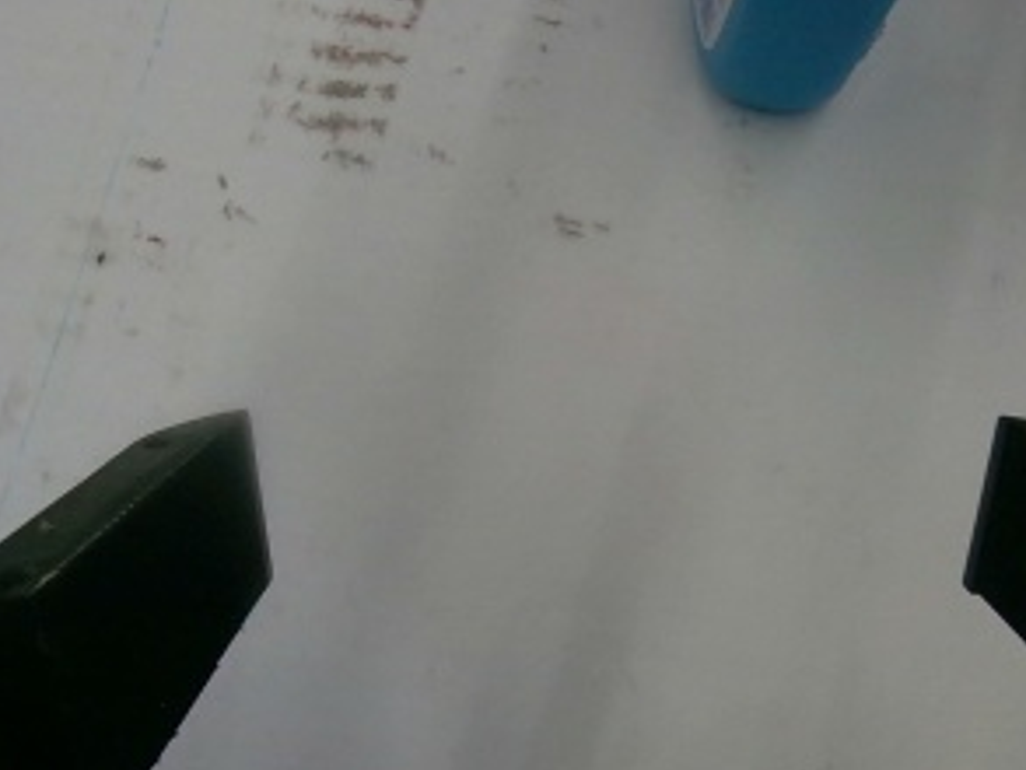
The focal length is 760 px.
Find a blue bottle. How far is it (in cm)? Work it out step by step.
Location: (782, 43)
Opposite edges: (702, 54), (863, 54)
Size in the image = 863 - 702 = 161 px
Physical size ≈ 4.2 cm
Depth = focal length × physical size / size in the image = 760 × 4.2 / 161 = 19.8 cm
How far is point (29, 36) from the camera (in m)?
0.23
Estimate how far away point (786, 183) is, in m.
0.22
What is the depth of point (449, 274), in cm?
22.0
